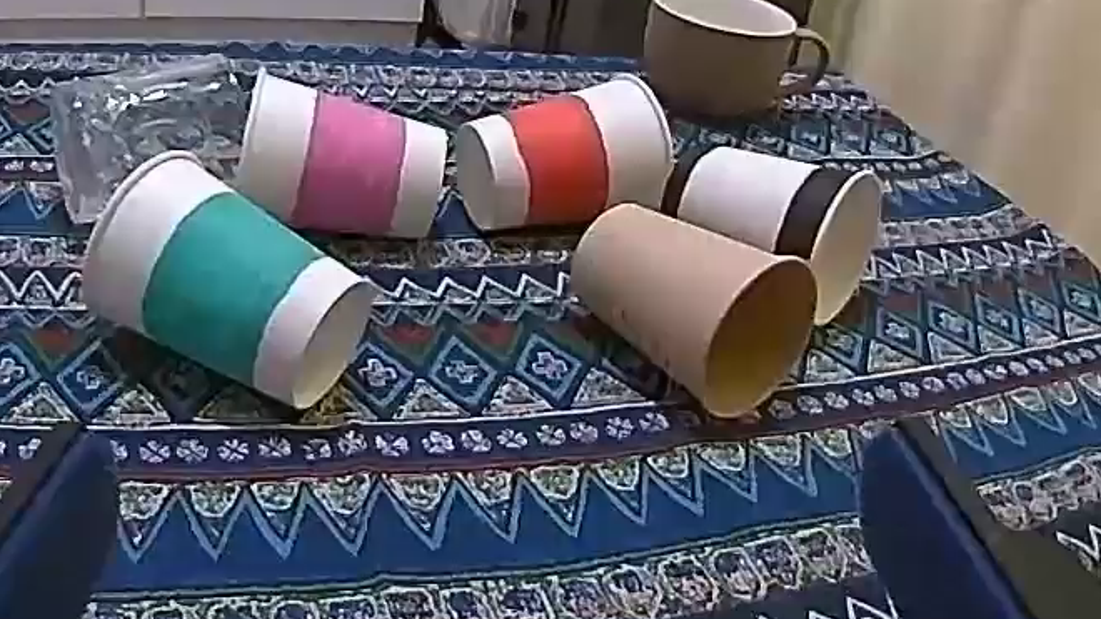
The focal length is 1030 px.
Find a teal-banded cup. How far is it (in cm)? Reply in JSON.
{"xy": [226, 287], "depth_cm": 35.0}
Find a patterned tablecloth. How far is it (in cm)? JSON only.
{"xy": [326, 546], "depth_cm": 31.4}
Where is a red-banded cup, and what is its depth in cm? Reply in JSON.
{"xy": [563, 149], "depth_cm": 48.7}
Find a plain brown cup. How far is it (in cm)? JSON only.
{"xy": [696, 304], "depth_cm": 38.0}
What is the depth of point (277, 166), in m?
0.441
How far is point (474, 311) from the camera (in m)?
0.446
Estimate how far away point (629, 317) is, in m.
0.410
